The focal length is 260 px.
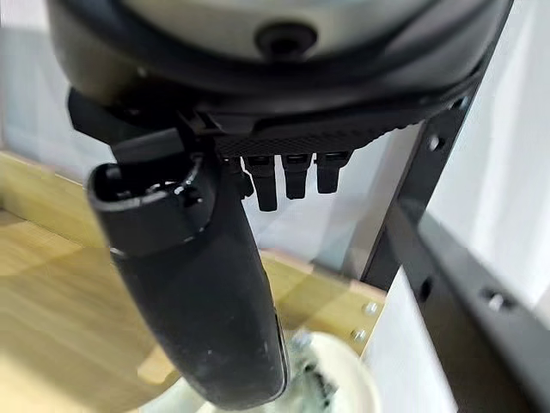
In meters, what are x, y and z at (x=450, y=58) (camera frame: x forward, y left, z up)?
(0.045, -0.030, 0.027)

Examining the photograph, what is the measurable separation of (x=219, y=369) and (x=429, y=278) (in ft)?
0.255

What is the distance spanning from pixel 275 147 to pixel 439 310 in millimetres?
69

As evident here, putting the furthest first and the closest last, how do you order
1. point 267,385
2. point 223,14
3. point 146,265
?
point 267,385, point 146,265, point 223,14

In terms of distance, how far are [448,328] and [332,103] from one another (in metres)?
0.068

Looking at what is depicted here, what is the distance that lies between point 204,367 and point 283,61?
9.0cm

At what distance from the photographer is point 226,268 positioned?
0.067 meters

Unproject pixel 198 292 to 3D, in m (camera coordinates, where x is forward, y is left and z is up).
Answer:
(0.067, 0.020, -0.021)

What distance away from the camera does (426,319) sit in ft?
0.279

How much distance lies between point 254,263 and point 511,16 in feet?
0.791

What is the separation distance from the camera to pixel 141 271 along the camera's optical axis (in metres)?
0.061

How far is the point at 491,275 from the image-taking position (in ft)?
0.253

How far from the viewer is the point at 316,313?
248 mm

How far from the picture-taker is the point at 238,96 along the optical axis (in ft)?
0.162

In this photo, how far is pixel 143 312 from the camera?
70mm

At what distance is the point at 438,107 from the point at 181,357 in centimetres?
9.5

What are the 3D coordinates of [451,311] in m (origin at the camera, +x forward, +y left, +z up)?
(0.072, -0.049, -0.027)

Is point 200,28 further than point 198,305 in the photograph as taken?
No

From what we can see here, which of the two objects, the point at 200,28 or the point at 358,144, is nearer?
the point at 200,28

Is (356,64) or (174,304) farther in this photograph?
(174,304)

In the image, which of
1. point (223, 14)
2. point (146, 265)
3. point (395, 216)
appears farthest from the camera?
point (395, 216)

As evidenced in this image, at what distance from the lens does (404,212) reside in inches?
5.78

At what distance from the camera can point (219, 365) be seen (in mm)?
86
